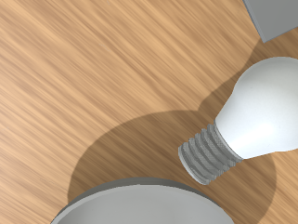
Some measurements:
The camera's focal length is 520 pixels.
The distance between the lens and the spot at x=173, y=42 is 265 millimeters.
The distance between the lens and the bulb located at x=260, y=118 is 245 millimeters.
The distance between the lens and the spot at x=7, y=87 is 272 millimeters.
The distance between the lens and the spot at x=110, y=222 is 330 millimeters.
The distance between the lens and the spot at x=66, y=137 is 293 millimeters.
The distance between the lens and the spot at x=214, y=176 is 278 millimeters.
